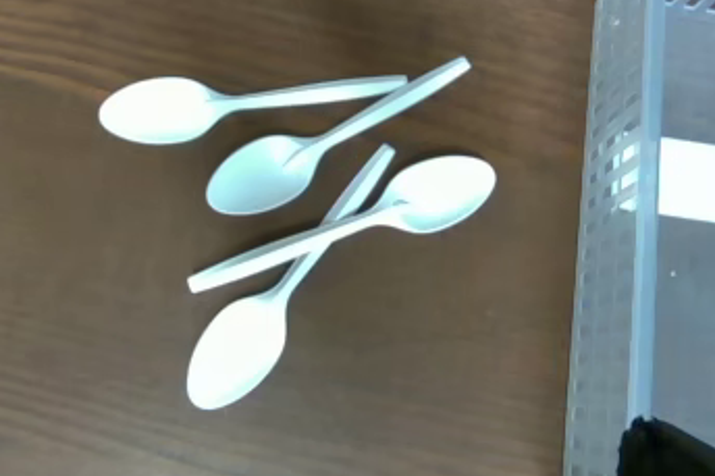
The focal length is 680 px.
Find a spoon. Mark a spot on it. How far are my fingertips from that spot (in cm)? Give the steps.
Where the fingertips would meet: at (286, 455), depth ≈ 9.5 cm
Spoon: at (265, 173), depth ≈ 35.5 cm
Forward = object depth - fingertip depth = 35.5 - 9.5 = 26.0 cm
Right of the fingertips ≈ -1.4 cm
Down from the fingertips ≈ -5.6 cm
Straight-line distance = √(forward² + right² + down²) = √(26.0² + (-1.4)² + (-5.6)²) = 26.6 cm
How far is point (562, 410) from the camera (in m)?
0.343
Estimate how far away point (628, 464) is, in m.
0.093
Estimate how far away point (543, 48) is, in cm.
38.9
